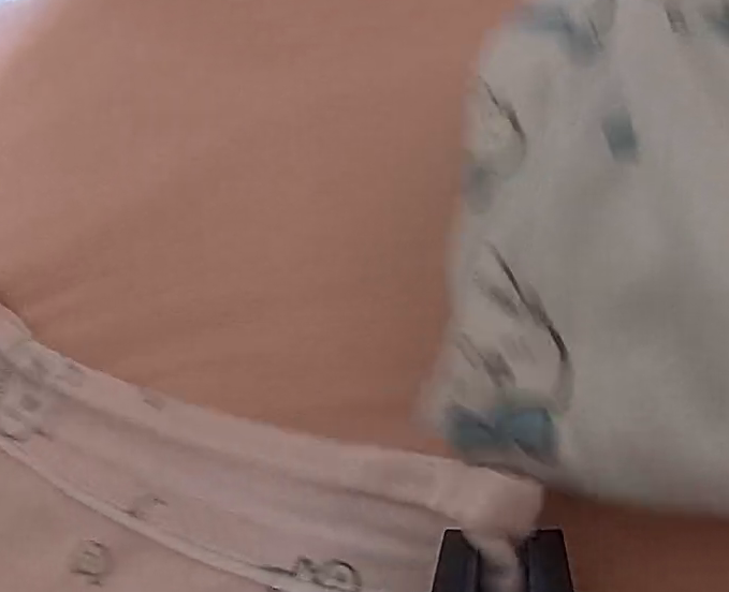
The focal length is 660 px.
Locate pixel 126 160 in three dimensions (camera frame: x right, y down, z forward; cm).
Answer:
(-10.9, -6.1, 28.1)

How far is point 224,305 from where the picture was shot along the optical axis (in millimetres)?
199

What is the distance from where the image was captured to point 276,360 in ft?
0.583

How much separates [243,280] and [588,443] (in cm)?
12.2

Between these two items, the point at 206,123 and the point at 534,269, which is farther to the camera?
the point at 206,123

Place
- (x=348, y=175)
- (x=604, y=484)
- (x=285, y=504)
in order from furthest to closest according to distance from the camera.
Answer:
(x=348, y=175)
(x=285, y=504)
(x=604, y=484)

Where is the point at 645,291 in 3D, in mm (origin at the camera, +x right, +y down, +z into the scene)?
(53, -2, 118)

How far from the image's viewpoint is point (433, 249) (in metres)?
0.183

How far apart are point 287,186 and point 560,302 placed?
0.124 metres

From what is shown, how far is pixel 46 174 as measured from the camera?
30.7cm

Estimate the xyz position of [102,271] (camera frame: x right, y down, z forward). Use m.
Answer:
(-0.099, -0.011, 0.234)

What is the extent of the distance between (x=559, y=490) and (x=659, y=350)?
0.035 meters

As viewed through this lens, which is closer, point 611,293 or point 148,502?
point 611,293

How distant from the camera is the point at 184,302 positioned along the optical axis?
0.677ft

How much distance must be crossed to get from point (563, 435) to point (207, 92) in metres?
0.238

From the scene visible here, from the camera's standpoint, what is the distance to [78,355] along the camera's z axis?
0.694ft

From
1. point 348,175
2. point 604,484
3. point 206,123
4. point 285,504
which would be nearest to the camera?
point 604,484

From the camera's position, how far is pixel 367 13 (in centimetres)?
29.2

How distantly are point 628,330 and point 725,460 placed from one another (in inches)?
1.22

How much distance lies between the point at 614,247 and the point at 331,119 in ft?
0.473

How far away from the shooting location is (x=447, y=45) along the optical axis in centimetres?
25.2

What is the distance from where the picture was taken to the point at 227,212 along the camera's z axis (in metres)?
0.227

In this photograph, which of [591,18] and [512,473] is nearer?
[512,473]
